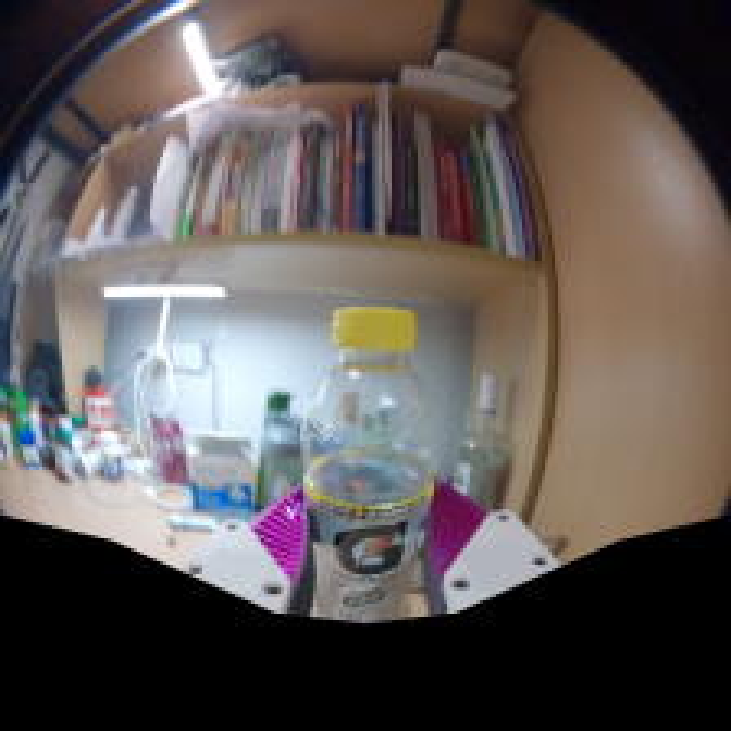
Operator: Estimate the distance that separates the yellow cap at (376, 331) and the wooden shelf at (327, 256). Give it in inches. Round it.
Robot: The distance is about 12 in.
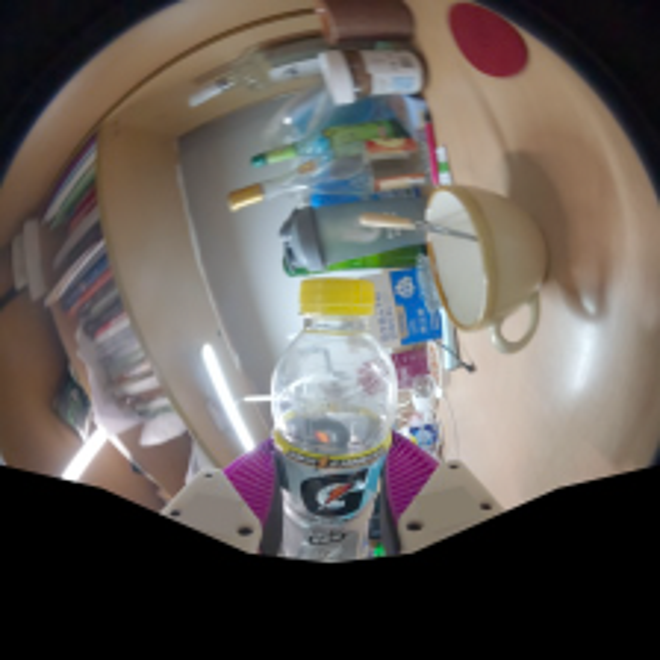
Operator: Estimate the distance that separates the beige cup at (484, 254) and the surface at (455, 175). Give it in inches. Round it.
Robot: The distance is about 7 in.
